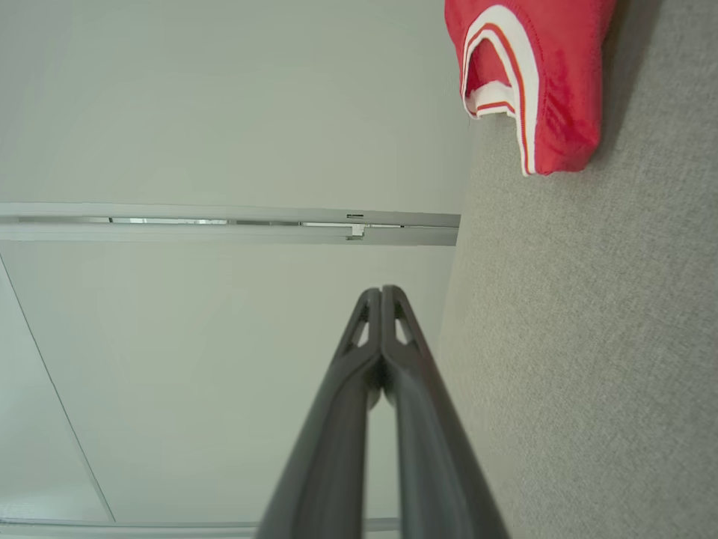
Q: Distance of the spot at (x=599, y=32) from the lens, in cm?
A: 14.4 centimetres
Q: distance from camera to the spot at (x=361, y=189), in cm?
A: 47.8 centimetres
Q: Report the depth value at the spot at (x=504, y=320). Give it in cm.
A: 26.7 centimetres
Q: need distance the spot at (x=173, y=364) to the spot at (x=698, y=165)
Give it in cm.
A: 62.7 centimetres
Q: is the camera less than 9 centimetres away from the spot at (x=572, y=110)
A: no
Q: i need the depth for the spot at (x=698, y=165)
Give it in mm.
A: 126 millimetres
